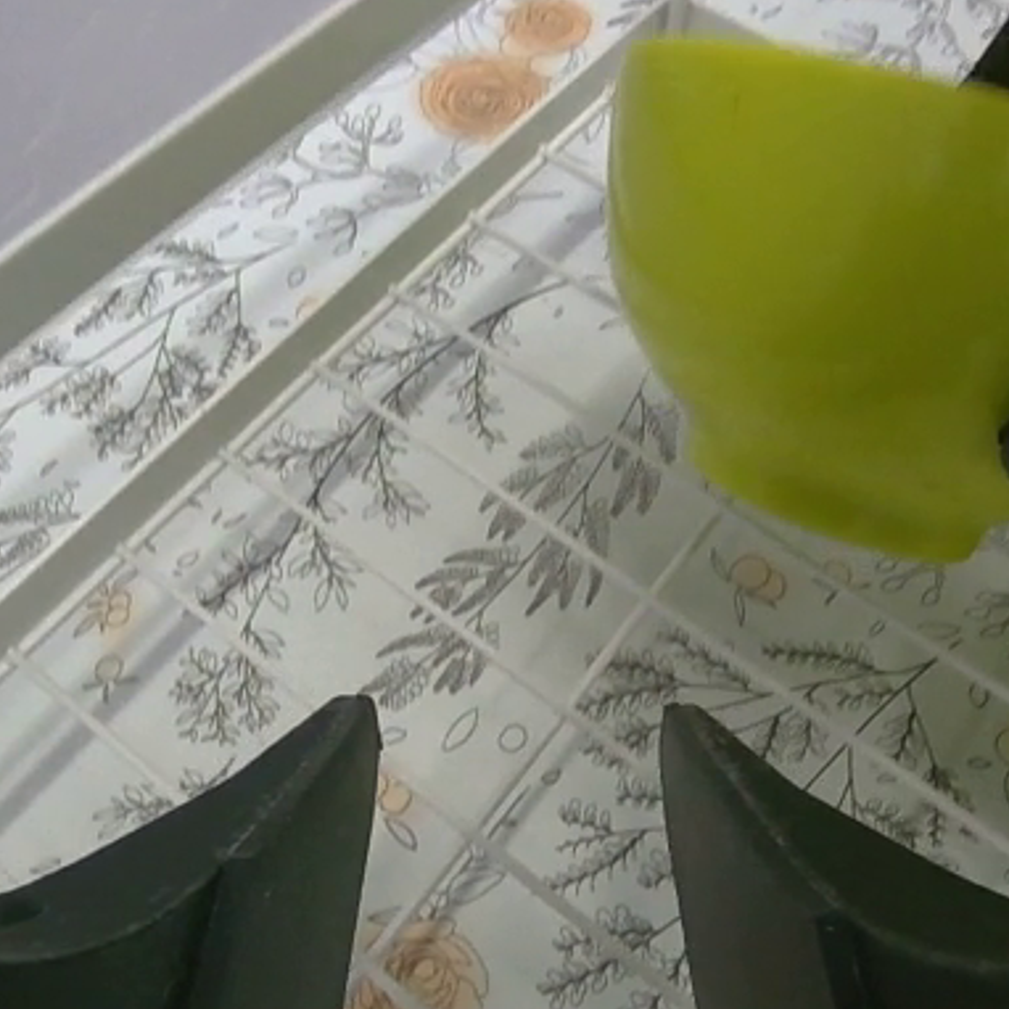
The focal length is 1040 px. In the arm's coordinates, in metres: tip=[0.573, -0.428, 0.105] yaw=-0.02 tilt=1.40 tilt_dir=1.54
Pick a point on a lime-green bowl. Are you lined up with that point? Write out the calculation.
Lime-green bowl: pixel (867, 260)
Going straight down, the gripper lands at: (505, 859)
Gap right in the picture ~ 0.040 m
Gap up in the picture ~ 0.039 m
Picture right, in the arm's axes = (cos(yaw), sin(yaw)) = (cos(-0.02), sin(-0.02)) = (1.000, -0.020)
Picture up, in the arm's axes = (-sin(yaw), cos(yaw)) = (0.020, 1.000)
Move = gap right * picture right + gap up * picture up = 0.040 * (1.000, -0.020) + 0.039 * (0.020, 1.000) = (0.041, 0.038) m
Goal = tip + move = (0.573, -0.428) + (0.041, 0.038) = (0.614, -0.390) m
Distance to move = sqrt(0.041**2 + 0.038**2) = 0.056 m
Lined up (within 0.02 m)? 0.056 >= 0.02, so no
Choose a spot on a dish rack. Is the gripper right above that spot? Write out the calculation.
Dish rack: pixel (339, 437)
Going straight down, the gripper lands at: (505, 859)
Gap right in the picture ~ -0.042 m
Gap up in the picture ~ 0.104 m
Picture right, in the arm's axes = (cos(yaw), sin(yaw)) = (cos(-0.02), sin(-0.02)) = (1.000, -0.020)
Picture up, in the arm's axes = (-sin(yaw), cos(yaw)) = (0.020, 1.000)
Move = gap right * picture right + gap up * picture up = -0.042 * (1.000, -0.020) + 0.104 * (0.020, 1.000) = (-0.040, 0.105) m
Goal = tip + move = (0.573, -0.428) + (-0.040, 0.105) = (0.533, -0.323) m
Distance to move = sqrt((-0.040)**2 + 0.105**2) = 0.112 m
Lined up (within 0.02 m)? 0.112 >= 0.02, so no
